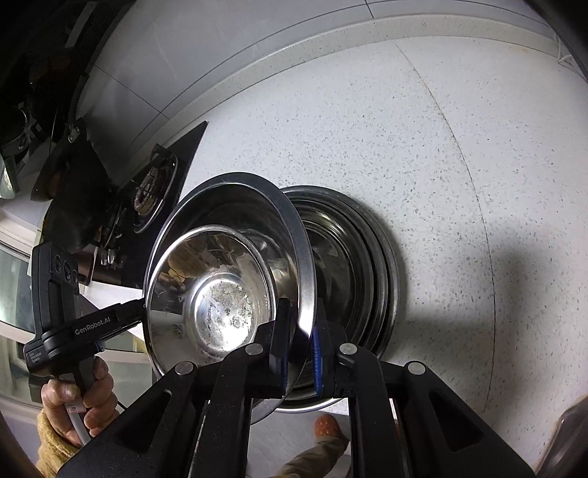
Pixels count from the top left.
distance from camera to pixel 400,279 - 16.5 cm
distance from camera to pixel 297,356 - 9.9 cm
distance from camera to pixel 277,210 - 12.9 cm
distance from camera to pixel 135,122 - 44.2 cm
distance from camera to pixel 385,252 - 15.5 cm
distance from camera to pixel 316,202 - 18.5 cm
